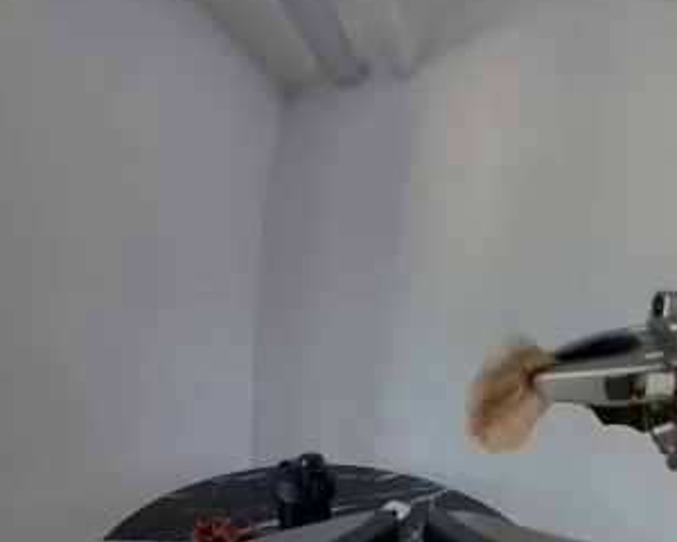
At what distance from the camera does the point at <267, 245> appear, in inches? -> 53.2 inches
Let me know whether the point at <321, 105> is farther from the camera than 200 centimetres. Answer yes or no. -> no
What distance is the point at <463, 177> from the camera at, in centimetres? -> 102.6 centimetres
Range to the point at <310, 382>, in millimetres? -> 1145 millimetres
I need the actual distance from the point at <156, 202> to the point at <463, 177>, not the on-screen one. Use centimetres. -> 90.0 centimetres
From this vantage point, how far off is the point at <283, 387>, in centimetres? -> 119.4 centimetres
